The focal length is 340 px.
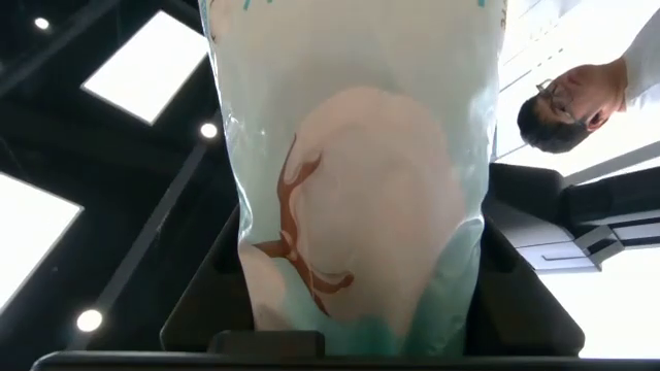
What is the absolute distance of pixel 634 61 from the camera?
78.1 cm

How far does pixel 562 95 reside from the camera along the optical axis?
2.816ft

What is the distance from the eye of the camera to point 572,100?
0.844 metres
